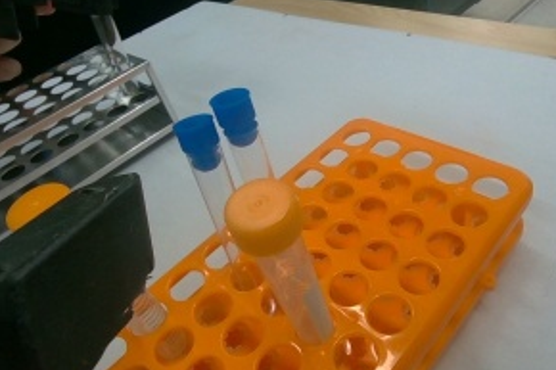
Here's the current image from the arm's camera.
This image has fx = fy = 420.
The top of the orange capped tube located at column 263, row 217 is 0.130m above the table.
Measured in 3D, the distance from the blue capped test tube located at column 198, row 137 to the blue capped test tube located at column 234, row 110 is 0.018m.
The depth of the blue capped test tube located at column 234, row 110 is 0.158m.
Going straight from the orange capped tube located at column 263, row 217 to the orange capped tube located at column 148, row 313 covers 0.105m.
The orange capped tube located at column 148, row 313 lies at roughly 0.182m from the camera.
